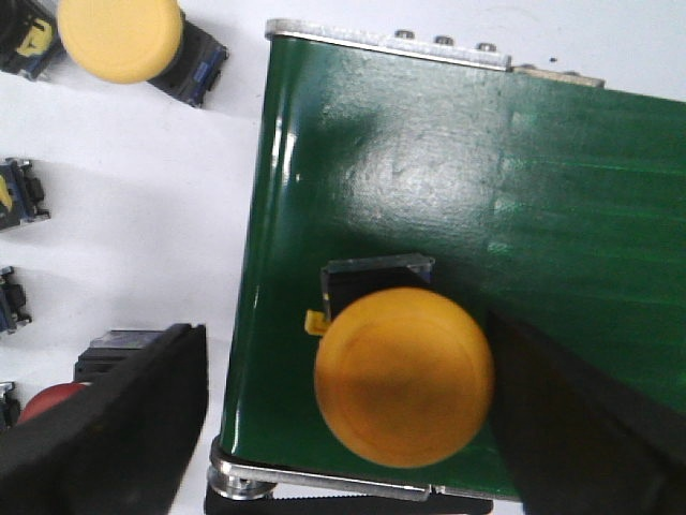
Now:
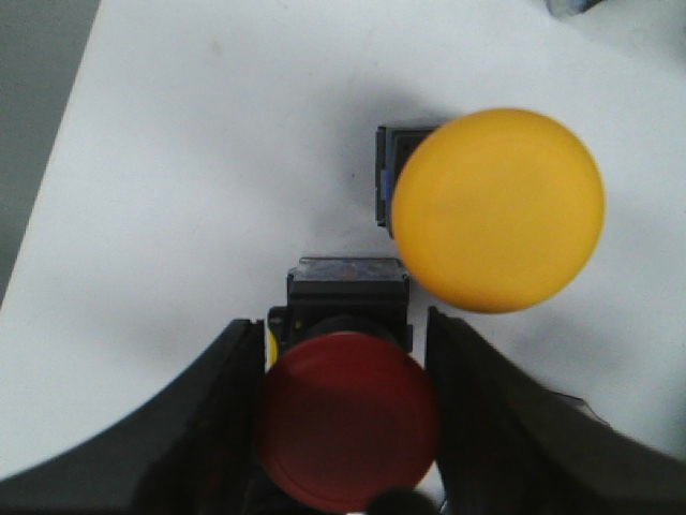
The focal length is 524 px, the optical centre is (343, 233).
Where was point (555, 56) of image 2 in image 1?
[59, 104]
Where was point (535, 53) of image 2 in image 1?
[45, 106]
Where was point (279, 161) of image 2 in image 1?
out of view
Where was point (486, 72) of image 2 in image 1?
[18, 126]
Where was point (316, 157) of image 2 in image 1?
out of view
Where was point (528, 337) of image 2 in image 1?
[121, 295]
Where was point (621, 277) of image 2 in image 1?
[166, 237]
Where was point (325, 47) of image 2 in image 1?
out of view
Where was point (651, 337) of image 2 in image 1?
[205, 274]
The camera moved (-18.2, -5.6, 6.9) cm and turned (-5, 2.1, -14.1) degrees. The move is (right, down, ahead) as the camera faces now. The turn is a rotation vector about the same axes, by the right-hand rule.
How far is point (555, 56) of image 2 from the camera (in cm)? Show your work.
Same point in image 1: (59, 104)
Lens distortion: small
Corrected for the turn = (59, 104) rotated by (5, -2.1, 14.1) degrees = (72, -20)
Disparity in x = 72 − 555 = -483 px
Pixels from centre = 72 − 343 = -271 px
Depth = (focal length × move right − pixels from centre × move ahead) / disparity = (524 × (-18.2) − (-271) × 6.9) / (-483) = (-9536.8 − (-1869.9)) / (-483) = -7666.9 / (-483) = 15.9 cm
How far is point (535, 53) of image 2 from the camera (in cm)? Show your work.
Same point in image 1: (45, 106)
Lens distortion: small
Corrected for the turn = (45, 106) rotated by (5, -2.1, 14.1) degrees = (57, -22)
Disparity in x = 57 − 535 = -478 px
Pixels from centre = 57 − 343 = -286 px
Depth = (focal length × move right − pixels from centre × move ahead) / disparity = (524 × (-18.2) − (-286) × 6.9) / (-478) = (-9536.8 − (-1973.4)) / (-478) = -7563.4 / (-478) = 15.8 cm
